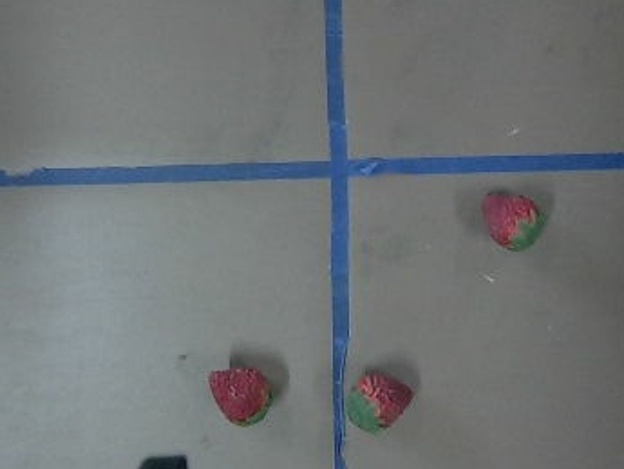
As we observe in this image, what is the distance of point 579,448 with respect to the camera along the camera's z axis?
20.08 inches

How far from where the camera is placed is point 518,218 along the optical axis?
457mm

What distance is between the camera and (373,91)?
18.64 inches

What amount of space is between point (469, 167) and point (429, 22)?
0.086 metres

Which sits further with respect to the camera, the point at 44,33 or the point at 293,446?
the point at 293,446

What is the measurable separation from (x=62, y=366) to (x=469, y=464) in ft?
0.814

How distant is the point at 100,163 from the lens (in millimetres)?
486

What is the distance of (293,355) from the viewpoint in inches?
19.89

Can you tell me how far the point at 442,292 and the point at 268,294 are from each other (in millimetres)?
102

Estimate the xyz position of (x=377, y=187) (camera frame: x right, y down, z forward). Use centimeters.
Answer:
(3.8, -2.7, 48.4)

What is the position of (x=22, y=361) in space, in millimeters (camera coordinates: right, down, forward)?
(-167, 73, 510)

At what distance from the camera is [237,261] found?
0.495 m

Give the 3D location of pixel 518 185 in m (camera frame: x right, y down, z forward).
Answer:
(0.120, -0.028, 0.481)

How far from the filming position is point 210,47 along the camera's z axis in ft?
1.548

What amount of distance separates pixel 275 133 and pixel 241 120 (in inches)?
0.81

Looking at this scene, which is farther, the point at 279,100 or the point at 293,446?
the point at 293,446

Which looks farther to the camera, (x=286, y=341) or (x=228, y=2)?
(x=286, y=341)

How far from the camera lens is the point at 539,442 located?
1.675 feet

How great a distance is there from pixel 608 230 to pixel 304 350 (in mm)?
192

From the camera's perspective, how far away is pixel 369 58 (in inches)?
18.50

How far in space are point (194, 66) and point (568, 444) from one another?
316 millimetres
